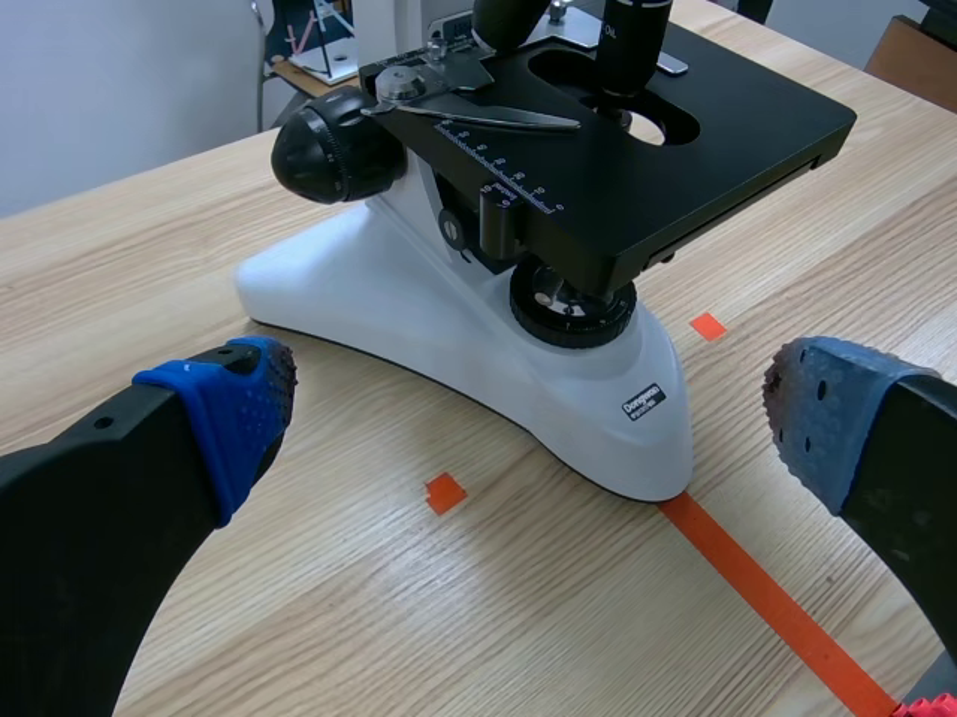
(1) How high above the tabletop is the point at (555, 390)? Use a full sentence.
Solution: The point at (555, 390) is 2.4 inches above the tabletop.
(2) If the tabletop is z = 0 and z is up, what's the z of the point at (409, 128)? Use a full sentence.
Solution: Relative to the tabletop, the height of the point at (409, 128) is 7.1 inches.
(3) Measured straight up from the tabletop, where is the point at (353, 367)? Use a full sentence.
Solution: Measured up from the tabletop, the point at (353, 367) is at 0.0 inches.
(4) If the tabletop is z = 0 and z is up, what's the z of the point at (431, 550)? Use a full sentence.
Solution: The point at (431, 550) is 0.0 inches above the tabletop.
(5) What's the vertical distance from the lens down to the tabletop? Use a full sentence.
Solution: The lens's height over the tabletop is 11.8 inches.
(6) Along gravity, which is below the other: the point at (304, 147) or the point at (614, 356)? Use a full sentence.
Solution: The one that's lower is the point at (614, 356).
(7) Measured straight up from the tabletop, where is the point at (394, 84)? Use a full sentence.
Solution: Relative to the tabletop, the height of the point at (394, 84) is 7.6 inches.
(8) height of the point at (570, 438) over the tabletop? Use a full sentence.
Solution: Relative to the tabletop, the height of the point at (570, 438) is 1.6 inches.
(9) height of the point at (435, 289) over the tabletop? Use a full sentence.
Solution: Measured up from the tabletop, the point at (435, 289) is at 2.4 inches.
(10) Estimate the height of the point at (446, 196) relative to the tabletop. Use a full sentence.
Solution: The point at (446, 196) is 4.8 inches above the tabletop.
